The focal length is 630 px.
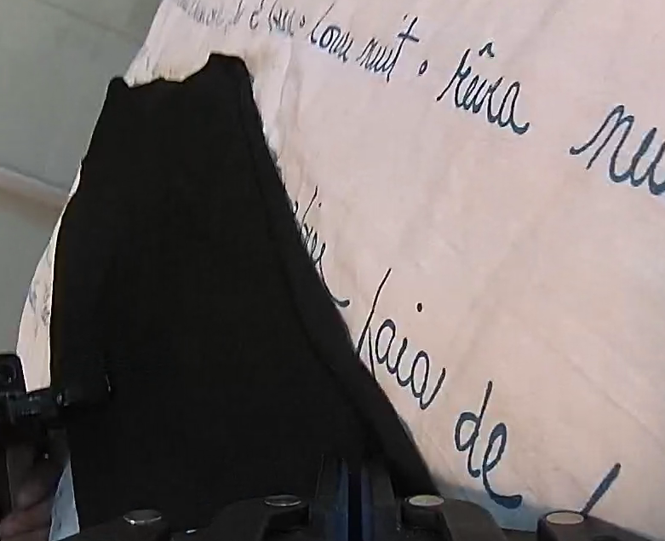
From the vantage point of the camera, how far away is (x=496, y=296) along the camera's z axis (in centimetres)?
14.2

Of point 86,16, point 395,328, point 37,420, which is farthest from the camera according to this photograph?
point 86,16

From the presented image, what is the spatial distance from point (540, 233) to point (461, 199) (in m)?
0.032

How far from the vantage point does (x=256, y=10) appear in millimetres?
384

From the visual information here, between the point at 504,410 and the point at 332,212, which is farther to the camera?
the point at 332,212

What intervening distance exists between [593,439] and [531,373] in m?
0.021

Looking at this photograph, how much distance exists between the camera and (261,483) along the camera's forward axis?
184mm

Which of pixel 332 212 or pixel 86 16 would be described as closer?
pixel 332 212

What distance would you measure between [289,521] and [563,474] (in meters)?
0.053

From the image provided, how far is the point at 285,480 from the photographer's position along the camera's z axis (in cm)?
17.5

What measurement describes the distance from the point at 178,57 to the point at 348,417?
44.4 centimetres

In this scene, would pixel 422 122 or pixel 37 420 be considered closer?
pixel 422 122

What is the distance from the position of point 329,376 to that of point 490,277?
5.8 cm

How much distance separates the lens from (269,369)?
0.666ft

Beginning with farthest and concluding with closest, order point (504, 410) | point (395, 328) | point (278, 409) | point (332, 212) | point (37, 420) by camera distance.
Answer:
1. point (37, 420)
2. point (332, 212)
3. point (278, 409)
4. point (395, 328)
5. point (504, 410)

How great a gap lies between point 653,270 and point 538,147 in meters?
0.048

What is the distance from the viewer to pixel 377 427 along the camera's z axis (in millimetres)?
157

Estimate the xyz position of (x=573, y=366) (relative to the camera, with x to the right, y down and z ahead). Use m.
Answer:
(0.047, 0.018, 0.118)

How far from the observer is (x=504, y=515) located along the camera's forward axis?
0.119m

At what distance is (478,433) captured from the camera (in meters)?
0.132

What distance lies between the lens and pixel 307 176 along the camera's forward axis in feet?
0.801

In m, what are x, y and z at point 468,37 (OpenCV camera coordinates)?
(0.041, -0.073, 0.185)

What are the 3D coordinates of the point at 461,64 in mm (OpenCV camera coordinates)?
(38, -63, 184)
